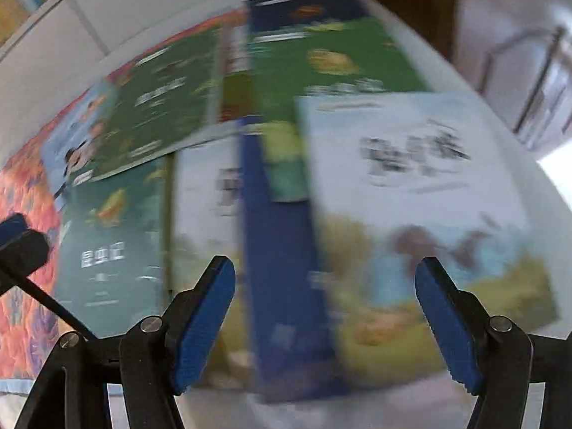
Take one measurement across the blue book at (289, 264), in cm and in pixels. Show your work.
Real size ≈ 5.0 cm
Edge pixels: (243, 270), (319, 261)
Apparent size = sqrt((319 - 243)^2 + (270 - 261)^2) = 77 px
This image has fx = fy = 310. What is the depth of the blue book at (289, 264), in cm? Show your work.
Depth = focal length * real size / apparent size = 310 * 5.0 / 77 = 20.1 cm
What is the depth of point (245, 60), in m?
0.32
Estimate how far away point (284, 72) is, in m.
0.28
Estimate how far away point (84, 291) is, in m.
0.22
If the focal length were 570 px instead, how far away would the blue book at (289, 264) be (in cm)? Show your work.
Depth = focal length * real size / apparent size = 570 * 5.0 / 77 = 37.0 cm
